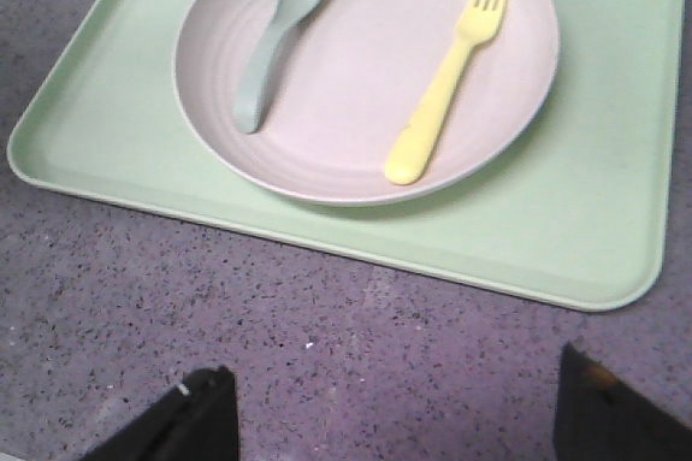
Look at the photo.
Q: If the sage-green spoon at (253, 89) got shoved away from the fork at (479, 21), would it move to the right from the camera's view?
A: no
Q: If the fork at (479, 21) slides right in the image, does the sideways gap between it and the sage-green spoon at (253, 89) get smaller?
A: no
